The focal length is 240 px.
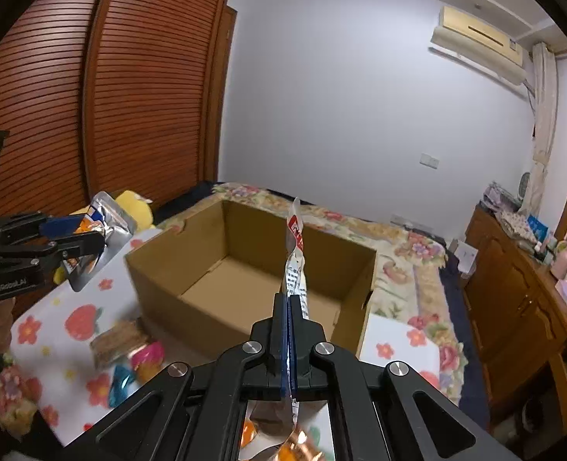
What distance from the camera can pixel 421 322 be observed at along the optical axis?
0.728m

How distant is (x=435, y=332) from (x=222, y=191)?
1.282m

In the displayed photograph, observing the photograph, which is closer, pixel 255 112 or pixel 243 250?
pixel 243 250

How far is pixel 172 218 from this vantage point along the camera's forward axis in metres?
0.946

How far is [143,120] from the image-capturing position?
79.6cm

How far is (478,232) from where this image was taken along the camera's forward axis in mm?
1525

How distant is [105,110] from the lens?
23.68 inches

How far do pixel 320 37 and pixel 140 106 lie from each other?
5.361ft

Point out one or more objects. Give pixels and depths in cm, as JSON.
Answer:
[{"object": "flat packet", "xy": [296, 261], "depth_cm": 14.0}, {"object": "open box", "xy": [253, 288], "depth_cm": 43.1}]

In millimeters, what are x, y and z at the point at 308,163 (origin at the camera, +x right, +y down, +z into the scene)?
(224, -605, 2087)

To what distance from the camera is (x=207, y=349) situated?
269mm

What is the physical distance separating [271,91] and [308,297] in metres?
2.017

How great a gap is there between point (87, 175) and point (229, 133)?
176.9cm

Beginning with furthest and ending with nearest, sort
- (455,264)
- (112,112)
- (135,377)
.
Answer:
(455,264), (112,112), (135,377)

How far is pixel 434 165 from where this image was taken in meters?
1.674

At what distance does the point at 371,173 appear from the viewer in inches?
75.61

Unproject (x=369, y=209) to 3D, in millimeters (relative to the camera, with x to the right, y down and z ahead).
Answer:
(782, -197, 2065)
